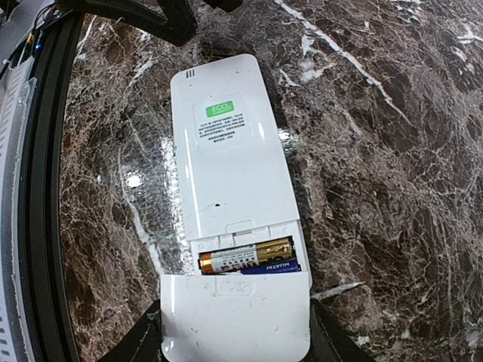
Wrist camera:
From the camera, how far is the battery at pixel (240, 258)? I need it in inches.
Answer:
4.4 in.
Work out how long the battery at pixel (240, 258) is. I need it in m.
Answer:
0.043 m.
